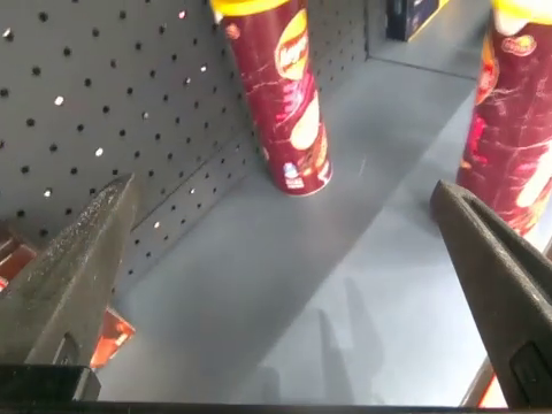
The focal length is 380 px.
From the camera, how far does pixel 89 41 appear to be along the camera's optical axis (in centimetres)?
26.7

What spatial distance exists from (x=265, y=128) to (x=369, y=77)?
25.4 cm

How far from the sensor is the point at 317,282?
0.34m

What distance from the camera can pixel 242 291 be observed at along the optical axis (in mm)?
343

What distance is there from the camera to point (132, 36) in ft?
0.95

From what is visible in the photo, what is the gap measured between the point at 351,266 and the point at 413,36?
397mm

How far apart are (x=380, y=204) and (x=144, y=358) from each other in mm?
267

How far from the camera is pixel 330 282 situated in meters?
0.34

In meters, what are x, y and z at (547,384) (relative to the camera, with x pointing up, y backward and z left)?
(-0.037, -0.080, -0.057)

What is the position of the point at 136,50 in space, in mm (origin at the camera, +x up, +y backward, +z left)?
(127, -296, 113)

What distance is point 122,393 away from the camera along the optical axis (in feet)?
0.98

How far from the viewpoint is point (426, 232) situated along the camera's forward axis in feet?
1.16

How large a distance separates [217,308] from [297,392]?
0.10m

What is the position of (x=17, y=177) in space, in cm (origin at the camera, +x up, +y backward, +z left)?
(2.2, -26.2, 19.0)

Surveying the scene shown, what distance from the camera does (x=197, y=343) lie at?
317mm

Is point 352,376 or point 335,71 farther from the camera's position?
point 335,71

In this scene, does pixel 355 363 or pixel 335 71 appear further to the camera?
pixel 335 71

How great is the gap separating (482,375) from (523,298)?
223 mm

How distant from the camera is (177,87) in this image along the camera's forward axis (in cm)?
33.7

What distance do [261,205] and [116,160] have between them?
0.522 ft

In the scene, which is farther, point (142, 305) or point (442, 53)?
point (442, 53)
